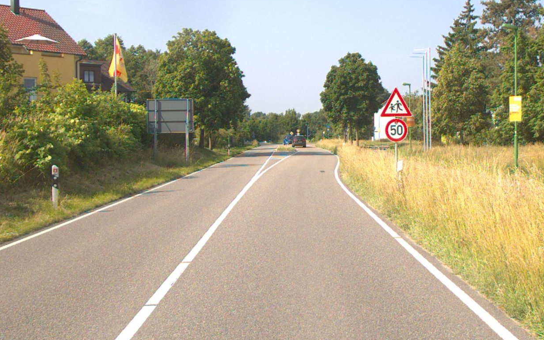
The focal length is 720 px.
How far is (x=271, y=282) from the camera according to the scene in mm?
7757

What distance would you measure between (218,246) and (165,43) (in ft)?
182

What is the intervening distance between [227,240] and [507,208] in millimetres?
4564

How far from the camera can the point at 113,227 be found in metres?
12.9

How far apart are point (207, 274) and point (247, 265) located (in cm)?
74

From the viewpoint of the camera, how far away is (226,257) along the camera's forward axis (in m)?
9.30

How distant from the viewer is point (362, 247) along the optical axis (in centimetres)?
1010

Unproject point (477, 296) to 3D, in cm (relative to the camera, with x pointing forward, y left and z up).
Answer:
(701, -202, -119)

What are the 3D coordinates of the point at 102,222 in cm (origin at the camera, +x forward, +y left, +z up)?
(1383, 323, -95)

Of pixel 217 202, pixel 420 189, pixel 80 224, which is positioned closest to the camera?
pixel 420 189

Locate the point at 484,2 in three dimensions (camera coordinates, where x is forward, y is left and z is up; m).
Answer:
(65.45, -19.86, 14.85)

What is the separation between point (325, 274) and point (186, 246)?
2730mm

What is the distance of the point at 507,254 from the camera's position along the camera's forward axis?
7.09m

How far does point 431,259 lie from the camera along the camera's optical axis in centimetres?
907

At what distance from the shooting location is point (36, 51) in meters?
46.7

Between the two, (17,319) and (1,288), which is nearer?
(17,319)

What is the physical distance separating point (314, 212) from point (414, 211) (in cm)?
317

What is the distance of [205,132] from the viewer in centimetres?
7050

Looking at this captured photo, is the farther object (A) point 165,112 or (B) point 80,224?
(A) point 165,112

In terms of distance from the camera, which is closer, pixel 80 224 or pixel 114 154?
pixel 80 224

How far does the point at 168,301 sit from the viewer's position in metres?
6.82

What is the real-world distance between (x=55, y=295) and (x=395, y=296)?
3.40 meters

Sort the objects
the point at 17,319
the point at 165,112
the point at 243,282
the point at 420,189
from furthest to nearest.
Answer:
the point at 165,112 → the point at 420,189 → the point at 243,282 → the point at 17,319
